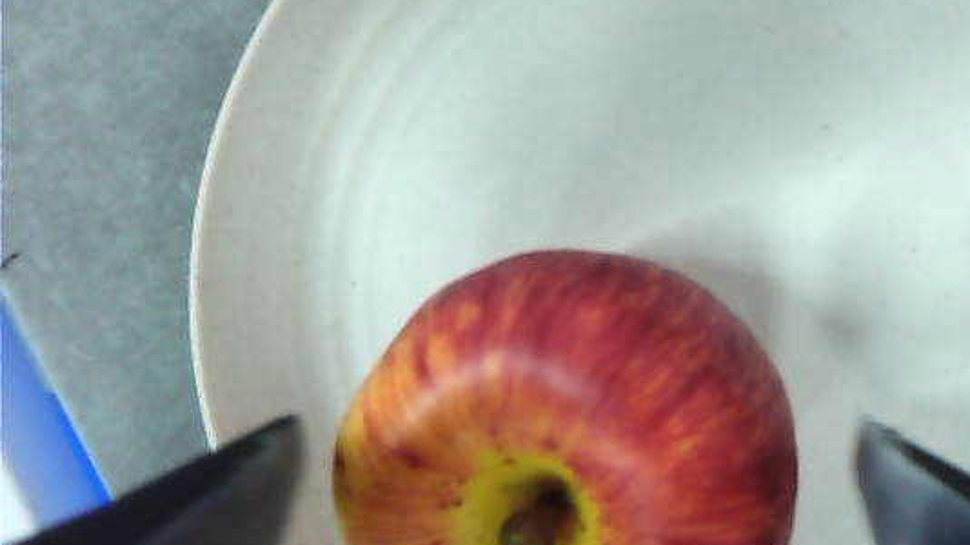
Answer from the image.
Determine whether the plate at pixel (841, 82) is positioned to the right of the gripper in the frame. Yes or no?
yes
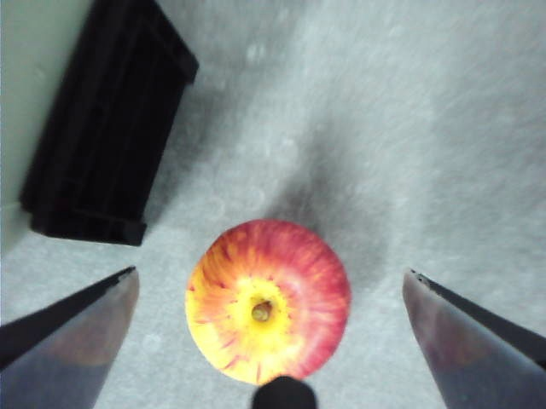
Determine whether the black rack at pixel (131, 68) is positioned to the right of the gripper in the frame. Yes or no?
no
